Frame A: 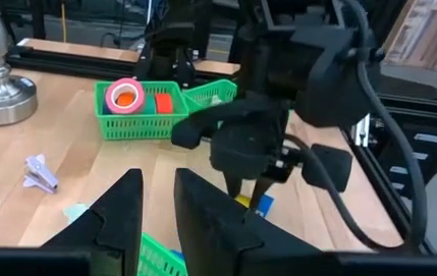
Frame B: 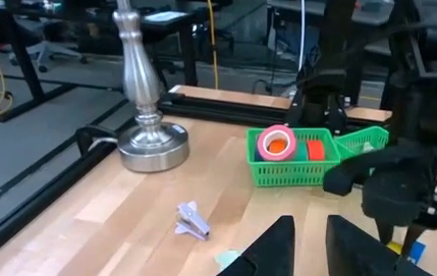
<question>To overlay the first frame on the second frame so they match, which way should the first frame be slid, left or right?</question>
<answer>right</answer>
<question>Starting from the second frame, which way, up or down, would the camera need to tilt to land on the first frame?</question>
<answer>down</answer>
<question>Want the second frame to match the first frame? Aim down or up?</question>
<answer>down</answer>
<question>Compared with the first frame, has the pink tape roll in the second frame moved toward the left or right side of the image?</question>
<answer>right</answer>
